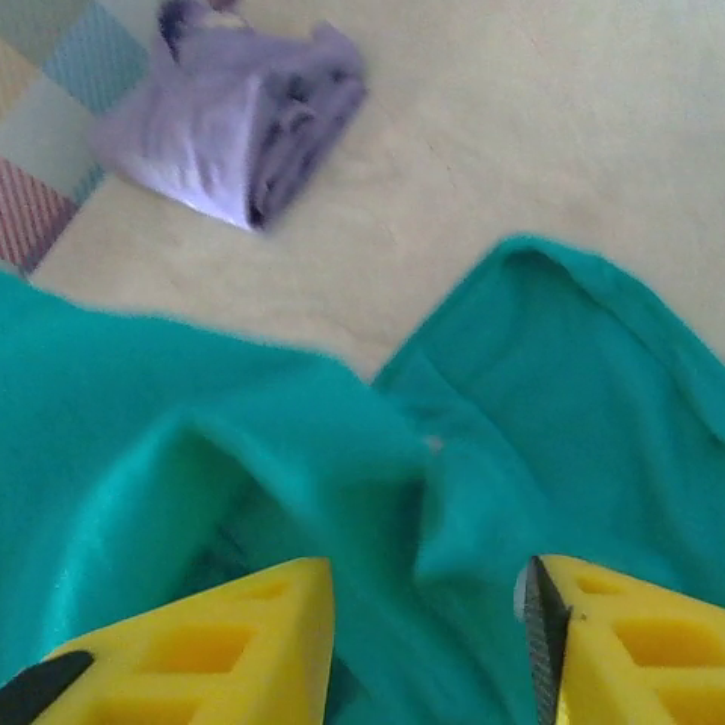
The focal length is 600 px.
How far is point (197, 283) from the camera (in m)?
0.47
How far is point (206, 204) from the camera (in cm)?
45.6
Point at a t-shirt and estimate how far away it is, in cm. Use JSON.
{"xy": [595, 408], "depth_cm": 29.9}
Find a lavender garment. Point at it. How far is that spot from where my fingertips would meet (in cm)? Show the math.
Where the fingertips would meet: at (431, 588), depth ~ 9.3 cm
Lavender garment: at (233, 120), depth ~ 43.4 cm
Forward = object depth - fingertip depth = 43.4 - 9.3 = 34.1 cm
Right of the fingertips ~ -14.0 cm
Down from the fingertips ~ -21.5 cm
Straight-line distance = sqrt(forward**2 + right**2 + down**2) = sqrt(34.1**2 + (-14.0)**2 + (-21.5)**2) = 42.7 cm
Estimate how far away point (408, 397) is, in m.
0.34
